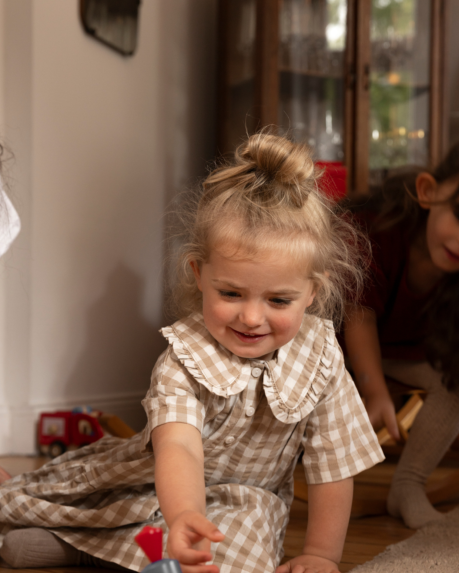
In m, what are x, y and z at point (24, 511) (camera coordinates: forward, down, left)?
(0.87, 0.29, 0.26)

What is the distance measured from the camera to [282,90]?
216 cm

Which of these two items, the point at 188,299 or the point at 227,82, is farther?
the point at 227,82

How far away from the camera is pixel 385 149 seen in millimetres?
2190

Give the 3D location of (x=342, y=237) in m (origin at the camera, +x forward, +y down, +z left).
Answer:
(0.89, -0.06, -0.15)

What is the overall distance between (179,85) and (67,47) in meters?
0.54

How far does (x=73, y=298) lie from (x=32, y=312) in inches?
6.5

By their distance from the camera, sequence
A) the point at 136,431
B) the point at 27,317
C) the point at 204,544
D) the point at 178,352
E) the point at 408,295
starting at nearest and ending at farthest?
the point at 204,544, the point at 178,352, the point at 408,295, the point at 27,317, the point at 136,431

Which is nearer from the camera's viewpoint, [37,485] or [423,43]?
[37,485]

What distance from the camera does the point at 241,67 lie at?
2224mm

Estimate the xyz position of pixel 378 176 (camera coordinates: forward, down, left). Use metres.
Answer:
(2.17, -0.35, -0.47)

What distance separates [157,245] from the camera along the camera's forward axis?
7.04 feet

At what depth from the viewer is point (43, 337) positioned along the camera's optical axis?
5.65 ft

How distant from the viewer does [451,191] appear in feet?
3.96

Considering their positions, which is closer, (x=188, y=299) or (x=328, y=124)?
(x=188, y=299)

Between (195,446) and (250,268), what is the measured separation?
0.20 meters

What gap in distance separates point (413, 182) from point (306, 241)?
661mm

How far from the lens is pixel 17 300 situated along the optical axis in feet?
5.47

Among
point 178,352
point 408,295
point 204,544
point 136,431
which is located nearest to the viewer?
point 204,544

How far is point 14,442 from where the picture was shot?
165cm

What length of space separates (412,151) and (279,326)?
1.62 metres

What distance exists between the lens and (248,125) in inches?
88.6

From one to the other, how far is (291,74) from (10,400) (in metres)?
1.29
